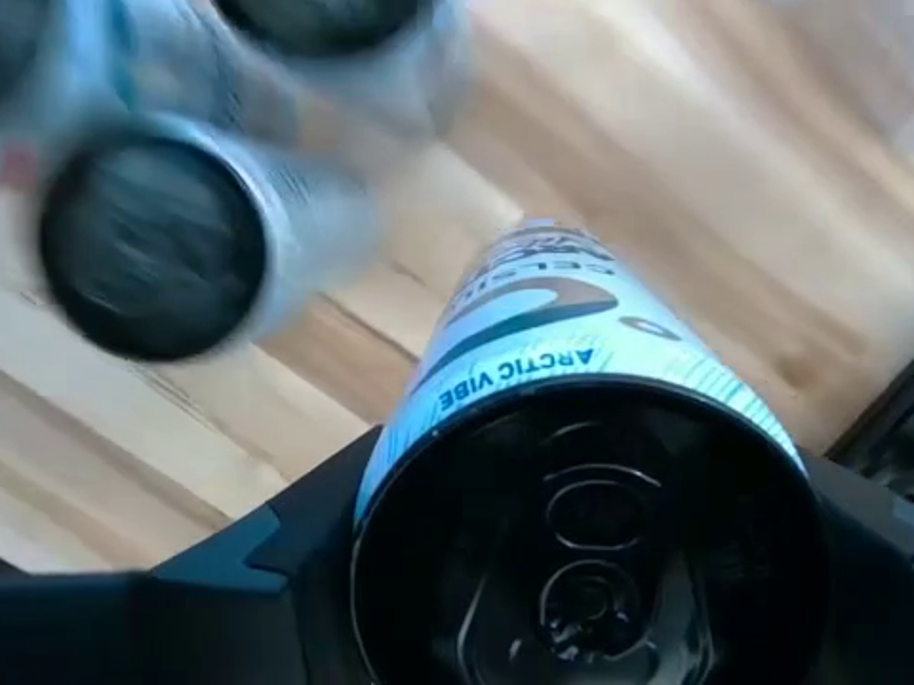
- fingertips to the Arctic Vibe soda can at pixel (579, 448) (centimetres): 4.1
